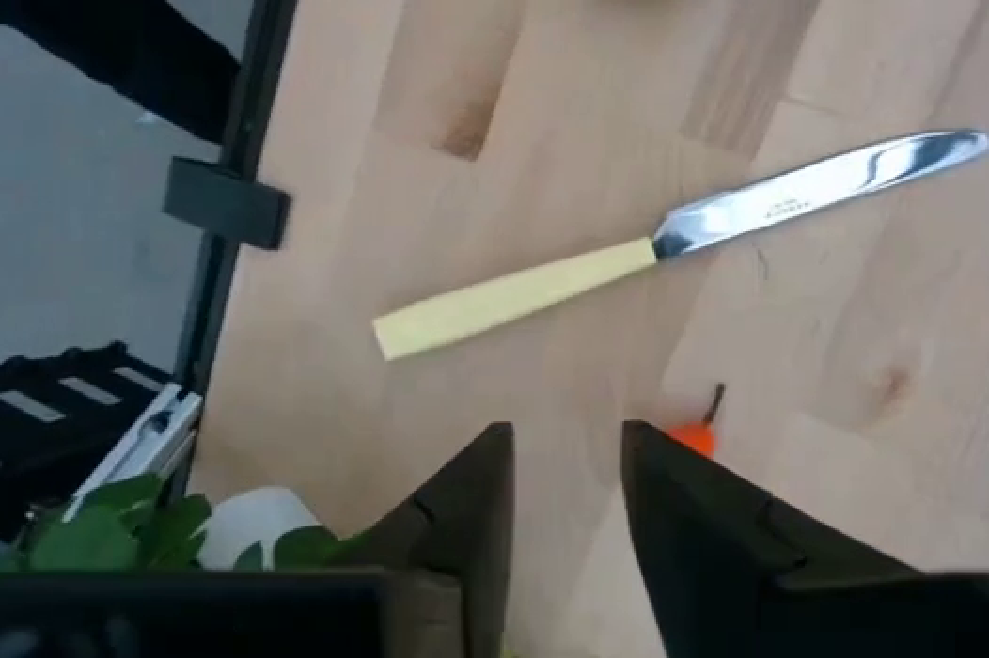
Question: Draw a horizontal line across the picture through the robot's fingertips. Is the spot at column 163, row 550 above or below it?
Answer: below

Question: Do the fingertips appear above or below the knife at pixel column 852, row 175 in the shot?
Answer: below

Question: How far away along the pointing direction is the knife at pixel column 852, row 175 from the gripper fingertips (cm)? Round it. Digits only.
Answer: 11

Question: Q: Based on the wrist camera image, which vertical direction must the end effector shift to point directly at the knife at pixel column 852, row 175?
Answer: up

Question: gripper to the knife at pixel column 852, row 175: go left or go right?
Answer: right

